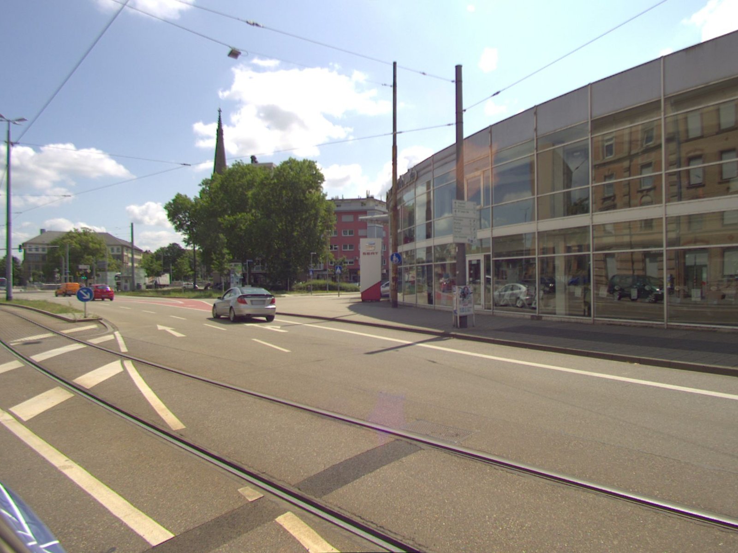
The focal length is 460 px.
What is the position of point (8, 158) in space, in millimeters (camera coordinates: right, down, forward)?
(-28557, -9062, 36924)

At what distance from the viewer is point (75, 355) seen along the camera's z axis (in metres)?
9.27

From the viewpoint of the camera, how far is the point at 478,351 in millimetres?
9849

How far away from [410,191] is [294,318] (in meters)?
8.90

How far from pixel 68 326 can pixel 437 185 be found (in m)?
16.0

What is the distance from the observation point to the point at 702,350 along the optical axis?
889cm

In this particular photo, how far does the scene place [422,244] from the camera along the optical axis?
74.9 feet

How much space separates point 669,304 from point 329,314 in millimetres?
13326

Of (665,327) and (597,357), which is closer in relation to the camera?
(597,357)

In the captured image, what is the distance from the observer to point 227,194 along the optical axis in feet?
238

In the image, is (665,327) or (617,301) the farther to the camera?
(617,301)

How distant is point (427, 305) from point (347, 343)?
37.4ft

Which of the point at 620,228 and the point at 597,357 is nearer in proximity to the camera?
the point at 597,357

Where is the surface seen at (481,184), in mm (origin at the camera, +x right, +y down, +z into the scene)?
(4451, -3543, 18027)

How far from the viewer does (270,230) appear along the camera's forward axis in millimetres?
61028

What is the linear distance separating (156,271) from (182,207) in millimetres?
17395

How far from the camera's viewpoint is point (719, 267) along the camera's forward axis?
102 ft

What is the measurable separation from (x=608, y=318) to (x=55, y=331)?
55.5 ft

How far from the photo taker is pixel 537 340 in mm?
10802

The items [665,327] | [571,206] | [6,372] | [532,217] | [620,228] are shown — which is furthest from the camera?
[571,206]

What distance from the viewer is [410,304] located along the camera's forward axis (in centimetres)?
2462

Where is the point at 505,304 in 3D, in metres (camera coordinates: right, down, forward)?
(5.35, 1.06, 17.86)

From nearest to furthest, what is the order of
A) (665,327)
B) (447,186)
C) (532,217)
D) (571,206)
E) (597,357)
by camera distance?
(597,357) < (665,327) < (532,217) < (571,206) < (447,186)
